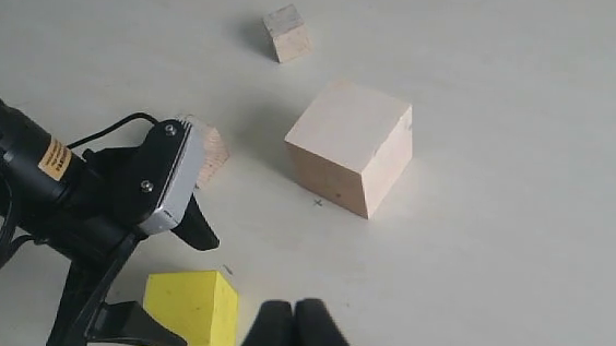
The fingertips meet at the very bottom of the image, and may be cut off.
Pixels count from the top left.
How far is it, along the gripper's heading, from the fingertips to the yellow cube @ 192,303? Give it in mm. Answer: about 263 mm
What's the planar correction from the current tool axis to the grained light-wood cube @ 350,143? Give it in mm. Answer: 55 mm to the right; 46 mm down
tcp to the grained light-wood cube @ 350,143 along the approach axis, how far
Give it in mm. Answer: about 331 mm
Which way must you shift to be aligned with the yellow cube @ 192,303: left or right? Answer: left
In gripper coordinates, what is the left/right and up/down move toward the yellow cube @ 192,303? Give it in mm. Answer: 72 mm to the left; 156 mm down
